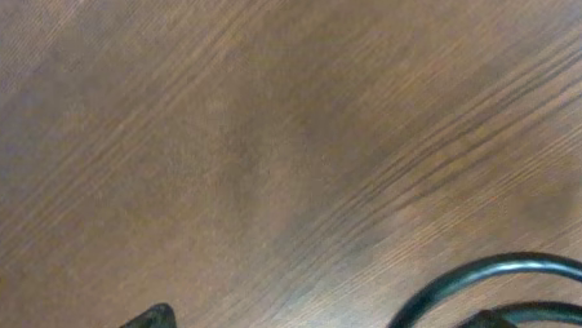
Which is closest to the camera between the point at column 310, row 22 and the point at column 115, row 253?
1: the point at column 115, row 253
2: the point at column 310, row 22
2
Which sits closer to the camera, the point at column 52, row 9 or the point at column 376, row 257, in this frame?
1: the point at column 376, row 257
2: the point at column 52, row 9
1
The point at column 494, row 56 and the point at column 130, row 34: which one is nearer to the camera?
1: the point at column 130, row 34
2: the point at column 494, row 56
2
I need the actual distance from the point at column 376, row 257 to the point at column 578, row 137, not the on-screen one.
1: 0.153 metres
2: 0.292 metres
1
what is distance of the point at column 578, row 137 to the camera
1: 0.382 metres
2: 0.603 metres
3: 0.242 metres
3
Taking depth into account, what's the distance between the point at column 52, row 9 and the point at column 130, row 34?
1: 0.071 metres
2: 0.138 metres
1
